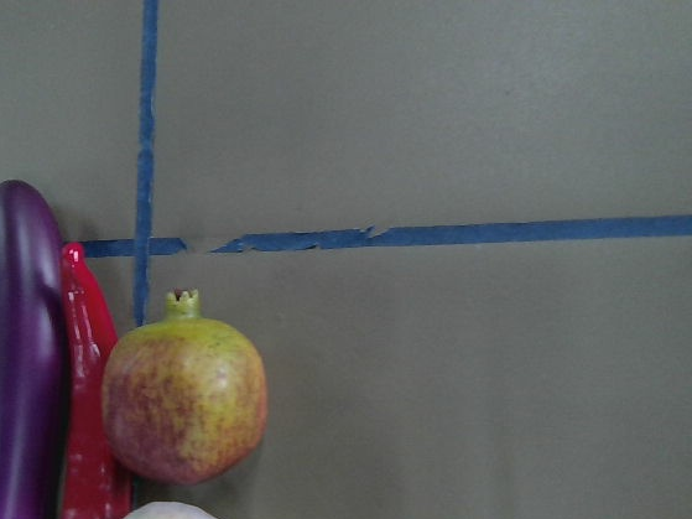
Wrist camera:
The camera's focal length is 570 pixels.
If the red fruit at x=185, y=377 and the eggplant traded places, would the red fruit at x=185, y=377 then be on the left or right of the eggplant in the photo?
left
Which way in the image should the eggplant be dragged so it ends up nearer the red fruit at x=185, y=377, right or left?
right
